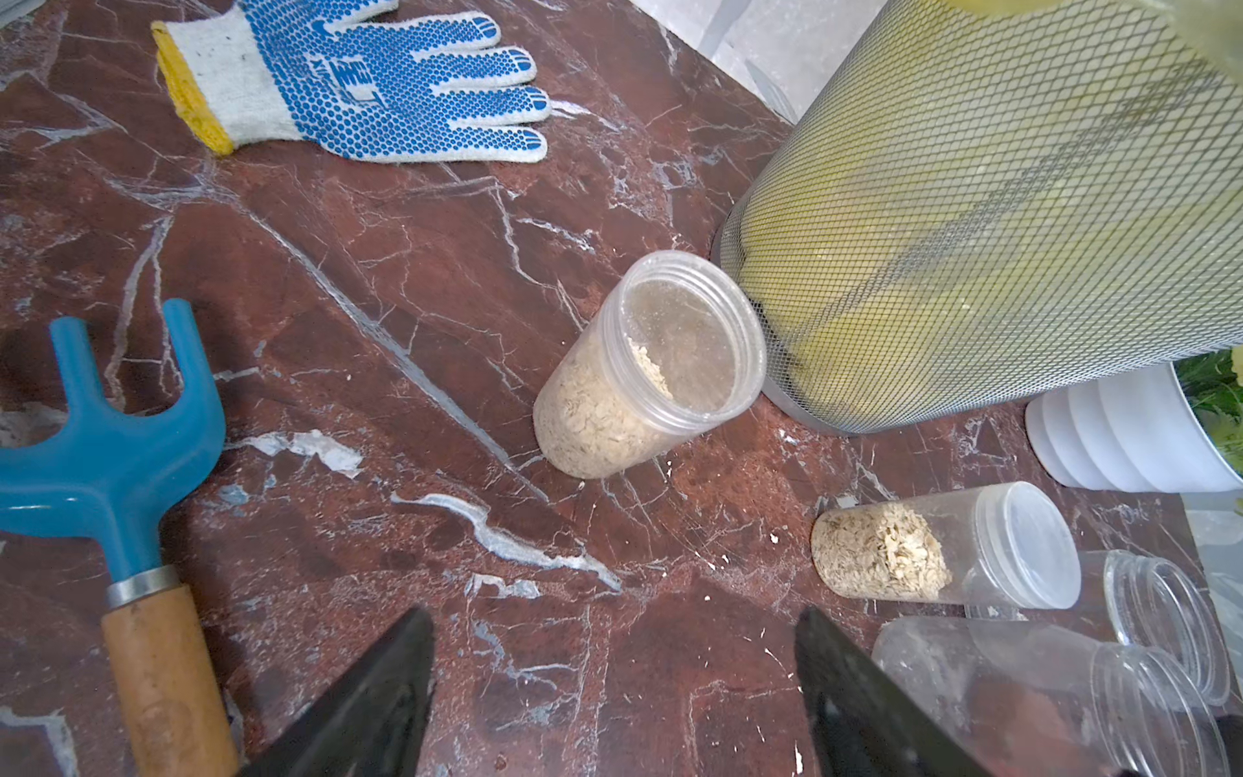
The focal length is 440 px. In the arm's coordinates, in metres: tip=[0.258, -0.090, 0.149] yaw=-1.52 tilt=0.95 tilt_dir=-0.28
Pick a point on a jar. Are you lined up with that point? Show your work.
Jar: at (977, 546)
Where the gripper would land if lowered vertically: (501, 607)
Error right in the picture ≈ 0.206 m
Error up in the picture ≈ 0.026 m
Picture right, in the arm's axes = (cos(yaw), sin(yaw)) = (cos(-1.52), sin(-1.52)) = (0.051, -0.999)
Picture up, in the arm's axes = (-sin(yaw), cos(yaw)) = (0.999, 0.051)
Move = error right · picture right + error up · picture up = 0.206 · (0.051, -0.999) + 0.026 · (0.999, 0.051) = (0.036, -0.204) m
New position = tip + move = (0.258, -0.090) + (0.036, -0.204) = (0.294, -0.294) m
Length of the move = √(0.036² + (-0.204)²) = 0.207 m
Lined up (within 0.02 m)? 0.207 ≥ 0.02, so no
